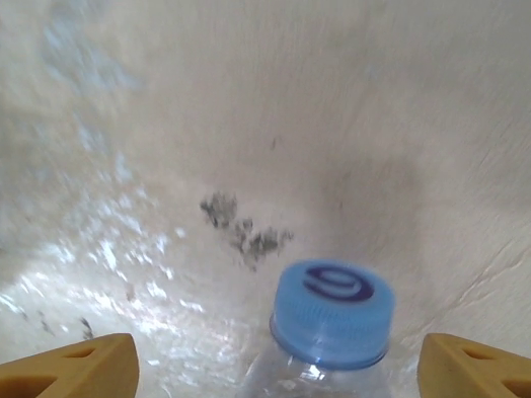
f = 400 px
Does pointing the jaws straight at the bottle seen at (312, 395) require an upward or a downward shift in the gripper camera image?

down

Does reaching the bottle seen at (312, 395) mean moving the hand left or right?

right

Would the hand remain short of the bottle seen at (312, 395) following a 3 inches forward move along its axis? Return a boolean.

false

